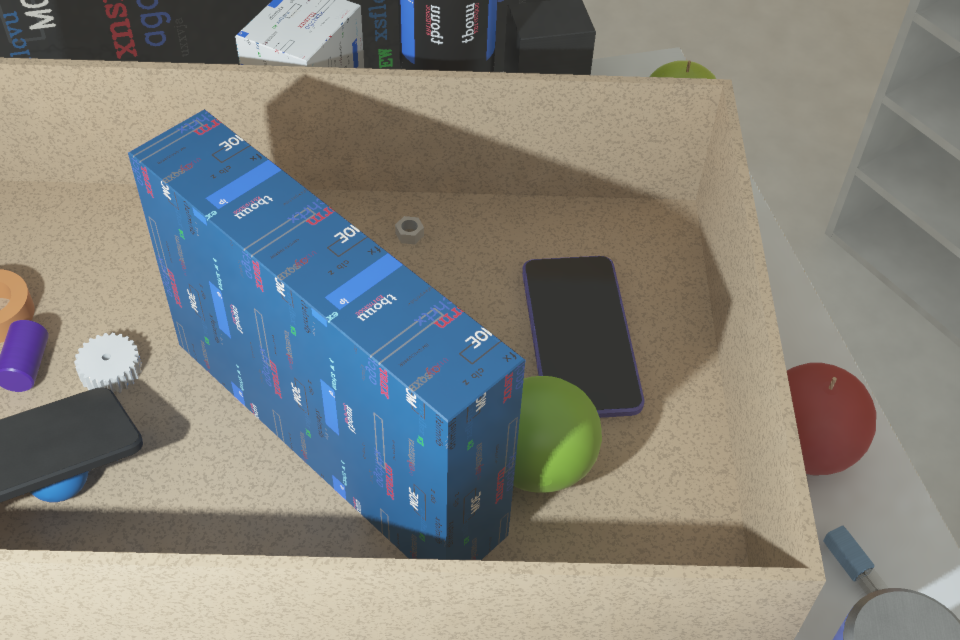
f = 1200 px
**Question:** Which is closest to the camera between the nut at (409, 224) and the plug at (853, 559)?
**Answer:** the plug

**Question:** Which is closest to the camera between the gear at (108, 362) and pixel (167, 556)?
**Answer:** pixel (167, 556)

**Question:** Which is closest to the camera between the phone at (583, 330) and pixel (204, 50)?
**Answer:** the phone at (583, 330)

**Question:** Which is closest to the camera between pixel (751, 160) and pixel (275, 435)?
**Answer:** pixel (275, 435)

